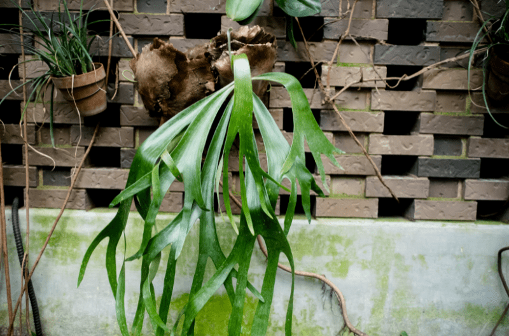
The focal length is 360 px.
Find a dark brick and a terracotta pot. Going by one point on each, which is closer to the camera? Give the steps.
Dark brick: pixel (447, 167), depth ≈ 116.7 cm
Terracotta pot: pixel (84, 91), depth ≈ 105.2 cm
Compare the depths: 105.2 < 116.7
Closer: terracotta pot
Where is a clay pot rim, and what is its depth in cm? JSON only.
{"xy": [81, 77], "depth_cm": 103.0}
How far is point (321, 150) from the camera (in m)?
0.920
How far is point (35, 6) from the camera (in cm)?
112.6
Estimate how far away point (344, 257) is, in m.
1.156
